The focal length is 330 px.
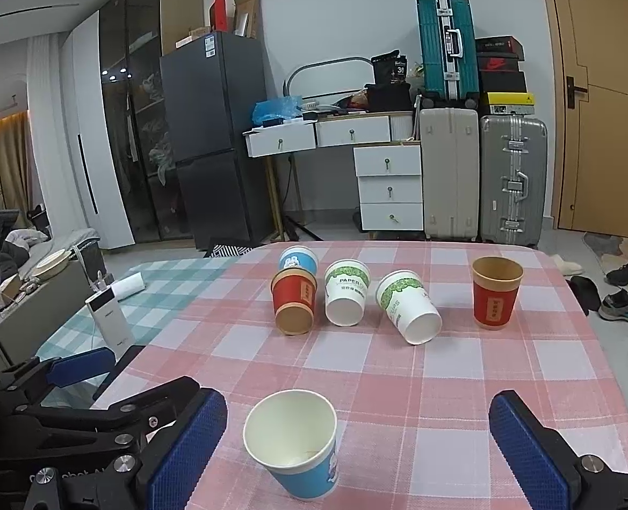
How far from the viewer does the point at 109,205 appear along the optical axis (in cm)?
301.4

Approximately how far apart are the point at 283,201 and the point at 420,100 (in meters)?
1.34

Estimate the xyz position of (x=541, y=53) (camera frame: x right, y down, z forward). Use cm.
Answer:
(151.6, -153.9, 160.7)

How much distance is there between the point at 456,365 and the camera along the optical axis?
34.4cm

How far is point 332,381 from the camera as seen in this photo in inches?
14.28

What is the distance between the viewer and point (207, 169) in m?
2.19

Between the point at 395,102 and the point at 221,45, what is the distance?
1200mm

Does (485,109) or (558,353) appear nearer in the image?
(558,353)

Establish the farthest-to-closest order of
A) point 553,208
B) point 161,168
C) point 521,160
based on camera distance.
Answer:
point 161,168
point 553,208
point 521,160

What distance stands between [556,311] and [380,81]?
1.63 m

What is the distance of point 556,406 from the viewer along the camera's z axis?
0.817ft

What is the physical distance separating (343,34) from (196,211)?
1.69m

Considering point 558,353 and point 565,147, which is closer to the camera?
point 558,353

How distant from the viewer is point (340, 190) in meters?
2.49

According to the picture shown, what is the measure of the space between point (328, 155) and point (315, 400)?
2.32 metres

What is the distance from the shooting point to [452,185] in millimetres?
1658

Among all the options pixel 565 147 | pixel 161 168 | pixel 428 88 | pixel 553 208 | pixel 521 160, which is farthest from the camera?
pixel 161 168

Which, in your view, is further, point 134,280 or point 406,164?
point 406,164

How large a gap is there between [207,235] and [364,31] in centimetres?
189.1

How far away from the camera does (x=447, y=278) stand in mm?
542

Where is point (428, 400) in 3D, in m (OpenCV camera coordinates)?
(0.120, 0.152, 0.308)

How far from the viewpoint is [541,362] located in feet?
1.03

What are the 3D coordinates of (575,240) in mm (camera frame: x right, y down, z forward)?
(1832, -175, 1807)
